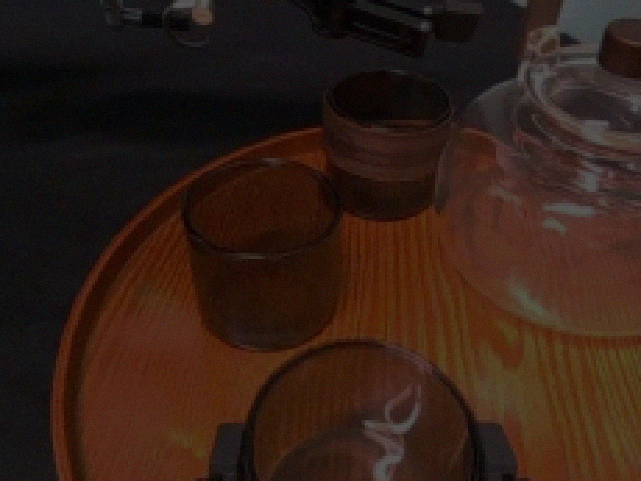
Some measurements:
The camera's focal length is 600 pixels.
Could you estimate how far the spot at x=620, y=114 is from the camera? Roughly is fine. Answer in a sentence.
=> From where the picture was taken, the spot at x=620, y=114 is about 240 mm away.
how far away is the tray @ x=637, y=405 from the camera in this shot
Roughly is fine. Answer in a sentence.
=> The tray @ x=637, y=405 appears at a camera distance of 244 mm.
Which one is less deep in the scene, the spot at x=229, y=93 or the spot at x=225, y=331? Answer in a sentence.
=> When the spot at x=229, y=93 and the spot at x=225, y=331 are compared by distance to the camera, the closer is the spot at x=225, y=331.
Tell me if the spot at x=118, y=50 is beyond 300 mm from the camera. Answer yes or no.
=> Yes.
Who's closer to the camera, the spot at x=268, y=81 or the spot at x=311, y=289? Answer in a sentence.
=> Between the spot at x=268, y=81 and the spot at x=311, y=289, the lens is nearest to the spot at x=311, y=289.
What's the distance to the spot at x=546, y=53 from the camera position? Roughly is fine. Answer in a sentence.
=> From the lens, the spot at x=546, y=53 is about 277 mm away.
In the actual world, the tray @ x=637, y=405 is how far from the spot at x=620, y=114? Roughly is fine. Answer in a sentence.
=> The straight-line distance between the tray @ x=637, y=405 and the spot at x=620, y=114 is 122 mm.
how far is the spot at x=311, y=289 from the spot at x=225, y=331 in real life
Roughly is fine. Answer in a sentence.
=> Between the spot at x=225, y=331 and the spot at x=311, y=289, the distance is 43 mm.
